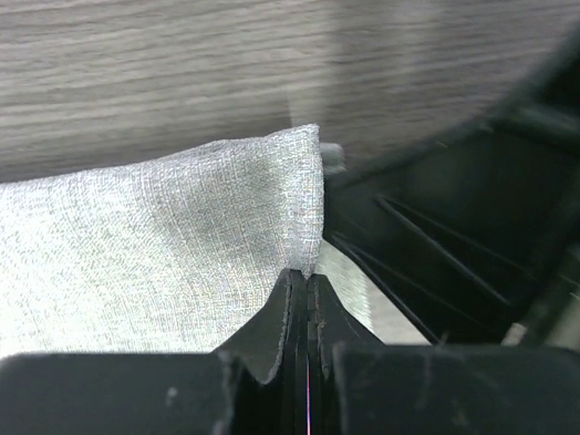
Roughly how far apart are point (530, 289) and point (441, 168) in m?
0.036

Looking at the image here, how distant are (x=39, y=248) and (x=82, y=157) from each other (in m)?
0.036

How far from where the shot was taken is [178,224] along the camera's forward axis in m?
0.154

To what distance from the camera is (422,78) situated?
151 millimetres

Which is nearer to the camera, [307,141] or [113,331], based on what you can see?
[307,141]

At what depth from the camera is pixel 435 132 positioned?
15.5cm

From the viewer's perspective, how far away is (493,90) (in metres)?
0.151

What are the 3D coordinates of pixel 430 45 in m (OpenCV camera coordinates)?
(0.048, -0.059, 0.148)

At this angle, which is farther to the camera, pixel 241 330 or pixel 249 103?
pixel 249 103

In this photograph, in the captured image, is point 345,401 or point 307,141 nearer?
point 345,401

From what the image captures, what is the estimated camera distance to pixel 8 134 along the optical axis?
0.518 ft

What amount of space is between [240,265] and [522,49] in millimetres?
125

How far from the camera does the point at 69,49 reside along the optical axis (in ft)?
0.495

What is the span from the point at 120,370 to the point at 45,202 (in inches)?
5.53

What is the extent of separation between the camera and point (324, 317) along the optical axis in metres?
0.099

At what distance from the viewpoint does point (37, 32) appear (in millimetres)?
150

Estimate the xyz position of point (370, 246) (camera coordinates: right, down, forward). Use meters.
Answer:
(0.025, 0.009, 0.132)

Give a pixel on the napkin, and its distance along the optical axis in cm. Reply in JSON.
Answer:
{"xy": [161, 250], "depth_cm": 15.8}
